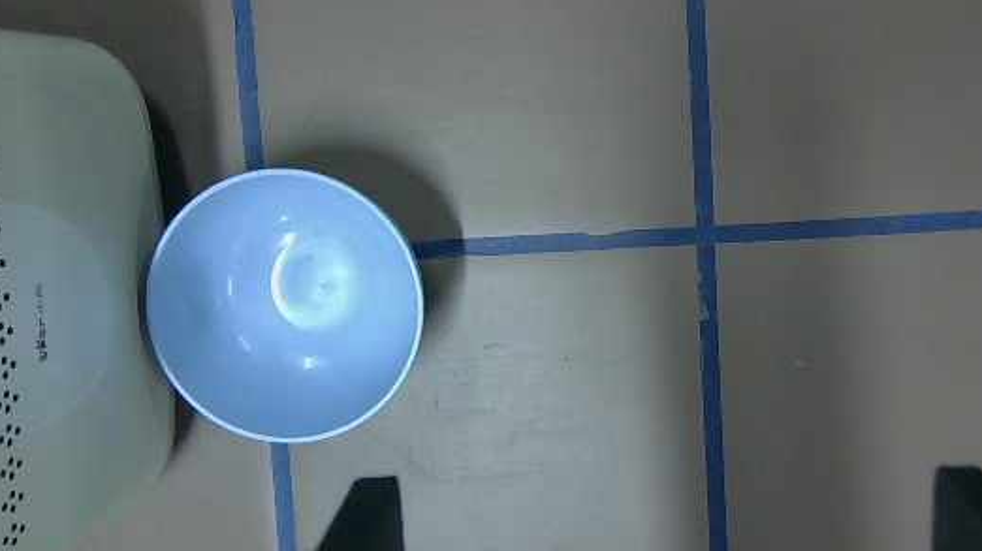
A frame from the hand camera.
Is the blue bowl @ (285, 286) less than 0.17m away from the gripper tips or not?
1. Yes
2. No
2. No
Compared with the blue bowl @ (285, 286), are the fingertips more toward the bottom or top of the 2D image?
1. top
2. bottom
2. bottom
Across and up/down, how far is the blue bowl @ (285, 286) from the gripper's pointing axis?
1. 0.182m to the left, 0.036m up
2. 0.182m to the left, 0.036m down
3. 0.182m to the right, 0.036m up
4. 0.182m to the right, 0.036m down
2. 0.182m to the left, 0.036m down
